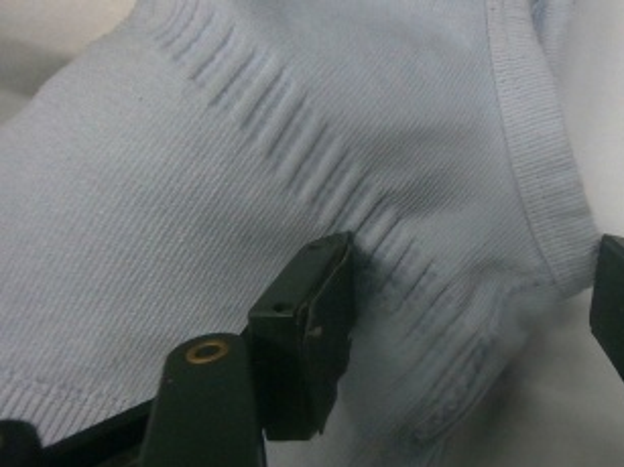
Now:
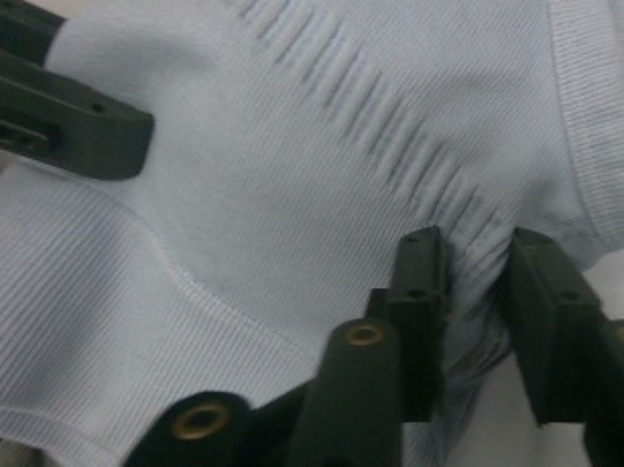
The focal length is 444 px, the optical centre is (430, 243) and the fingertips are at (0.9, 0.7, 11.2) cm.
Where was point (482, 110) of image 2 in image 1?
[430, 163]
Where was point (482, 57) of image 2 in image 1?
[431, 111]
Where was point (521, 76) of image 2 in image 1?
[470, 129]
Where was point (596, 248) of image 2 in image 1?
[553, 296]
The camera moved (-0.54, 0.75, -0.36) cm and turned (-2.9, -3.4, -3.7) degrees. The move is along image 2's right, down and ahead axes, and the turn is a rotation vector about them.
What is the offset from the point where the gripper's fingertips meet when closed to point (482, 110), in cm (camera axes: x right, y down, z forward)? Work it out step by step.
In image 1: (430, 163)
Lens distortion: small
Corrected for the turn = (430, 163) rotated by (2.9, 3.4, 3.7) degrees = (462, 140)
Disparity in y = 140 - 110 = 30 px
Pixels from centre = 140 - 243 = -103 px
Depth = (focal length * move down - pixels from centre * move ahead) / disparity = (444 * 0.75 - (-103) * (-0.36)) / 30 = (333 - 37.08) / 30 = 295.92 / 30 = 9.9 cm
Right of the camera = (x - centre x) * depth / focal length = (482 - 430) * 9.9 / 444 = 1.2 cm
Down from the camera = (y - centre y) * depth / focal length = (110 - 243) * 9.9 / 444 = -3.0 cm
Offset = (right, down, depth) - fingertips = (1.2, -3.0, 9.9) - (0.9, 0.7, 11.2) = (0.3, -3.7, -1.3) cm
Between the fingers? no
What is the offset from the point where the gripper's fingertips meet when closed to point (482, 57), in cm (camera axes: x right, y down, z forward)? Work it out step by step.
In image 1: (431, 111)
Lens distortion: small
Corrected for the turn = (431, 111) rotated by (2.9, 3.4, 3.7) degrees = (467, 87)
Disparity in y = 87 - 57 = 30 px
Pixels from centre = 87 - 243 = -156 px
Depth = (focal length * move down - pixels from centre * move ahead) / disparity = (444 * 0.75 - (-156) * (-0.36)) / 30 = (333 - 56.16) / 30 = 276.84 / 30 = 9.2 cm
Right of the camera = (x - centre x) * depth / focal length = (482 - 430) * 9.2 / 444 = 1.1 cm
Down from the camera = (y - centre y) * depth / focal length = (57 - 243) * 9.2 / 444 = -3.9 cm
Offset = (right, down, depth) - fingertips = (1.1, -3.9, 9.2) - (0.9, 0.7, 11.2) = (0.2, -4.6, -2.0) cm
Between the fingers? no
